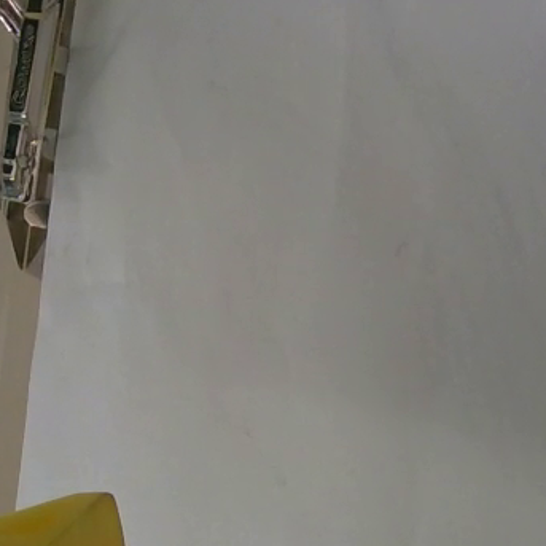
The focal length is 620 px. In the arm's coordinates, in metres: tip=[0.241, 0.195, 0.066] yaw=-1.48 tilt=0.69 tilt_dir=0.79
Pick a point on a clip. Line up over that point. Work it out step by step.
Clip: at (32, 77)
Spot straight below the gripper: (450, 455)
Gap right in the image ≈ -0.118 m
Gap up in the image ≈ 0.105 m
Image right, in the arm's axes = (cos(yaw), sin(yaw)) = (cos(-1.48), sin(-1.48)) = (0.091, -0.996)
Image up, in the arm's axes = (-sin(yaw), cos(yaw)) = (0.996, 0.091)
Move = gap right × image right + gap up × image up = -0.118 × (0.091, -0.996) + 0.105 × (0.996, 0.091) = (0.094, 0.127) m
Goal = tip + move = (0.241, 0.195) + (0.094, 0.127) = (0.335, 0.322) m
Distance to move = √(0.094² + 0.127²) = 0.158 m
Lined up before moving (within 0.02 m)? 0.158 ≥ 0.02, so no
